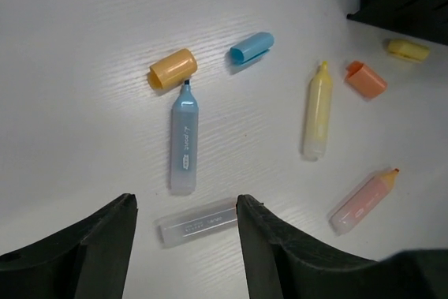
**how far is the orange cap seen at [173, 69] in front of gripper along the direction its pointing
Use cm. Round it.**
The orange cap seen at [173, 69] is 16 cm ahead.

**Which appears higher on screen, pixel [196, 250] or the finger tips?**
In the photo, the finger tips appear higher than pixel [196, 250].

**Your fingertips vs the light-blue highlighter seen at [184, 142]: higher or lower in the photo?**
The fingertips are lower in the photo.

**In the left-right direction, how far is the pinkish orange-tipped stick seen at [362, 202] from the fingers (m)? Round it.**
0.19 m right, roughly.

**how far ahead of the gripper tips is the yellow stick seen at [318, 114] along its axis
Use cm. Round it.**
The yellow stick seen at [318, 114] is 16 cm ahead.

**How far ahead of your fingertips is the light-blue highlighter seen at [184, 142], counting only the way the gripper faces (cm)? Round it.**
About 11 cm along the axis.

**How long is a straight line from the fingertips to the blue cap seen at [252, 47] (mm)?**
Looks like 201 mm.

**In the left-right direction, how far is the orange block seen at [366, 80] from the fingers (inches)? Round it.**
Roughly 7 in right.

